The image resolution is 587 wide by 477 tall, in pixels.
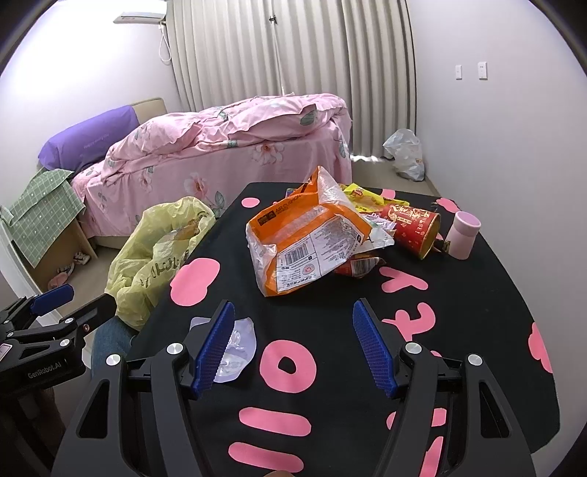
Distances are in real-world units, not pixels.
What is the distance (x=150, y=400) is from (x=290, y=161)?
2.140ft

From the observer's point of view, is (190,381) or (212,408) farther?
(212,408)

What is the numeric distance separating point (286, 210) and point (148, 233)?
1.035 ft

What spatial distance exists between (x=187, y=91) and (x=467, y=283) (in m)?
3.180

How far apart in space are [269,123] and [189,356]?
2.121 feet

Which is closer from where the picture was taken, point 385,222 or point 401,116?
point 385,222

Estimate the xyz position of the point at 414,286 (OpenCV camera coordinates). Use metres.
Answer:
(0.160, 0.053, 0.268)

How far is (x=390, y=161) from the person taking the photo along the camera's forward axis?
2103 millimetres

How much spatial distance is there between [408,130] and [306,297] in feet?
6.456

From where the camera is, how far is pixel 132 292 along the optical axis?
0.934 ft

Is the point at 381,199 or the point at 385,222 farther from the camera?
the point at 381,199

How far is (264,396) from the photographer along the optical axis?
0.168 meters

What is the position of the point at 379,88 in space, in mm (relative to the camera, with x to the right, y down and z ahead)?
(850, -1571, 1737)

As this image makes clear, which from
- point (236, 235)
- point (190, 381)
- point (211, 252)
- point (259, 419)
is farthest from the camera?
point (236, 235)

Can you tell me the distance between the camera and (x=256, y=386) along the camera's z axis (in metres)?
0.176

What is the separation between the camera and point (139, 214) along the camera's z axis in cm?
96.6

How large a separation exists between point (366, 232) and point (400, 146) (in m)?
1.777

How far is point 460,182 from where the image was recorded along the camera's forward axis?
103.9 centimetres

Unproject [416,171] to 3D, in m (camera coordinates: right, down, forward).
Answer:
(1.037, -0.637, 1.640)

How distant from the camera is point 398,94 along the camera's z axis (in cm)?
171.3

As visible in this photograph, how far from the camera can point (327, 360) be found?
0.198 m

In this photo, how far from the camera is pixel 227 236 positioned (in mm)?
364

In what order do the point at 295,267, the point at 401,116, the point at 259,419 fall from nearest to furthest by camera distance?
the point at 259,419 < the point at 295,267 < the point at 401,116
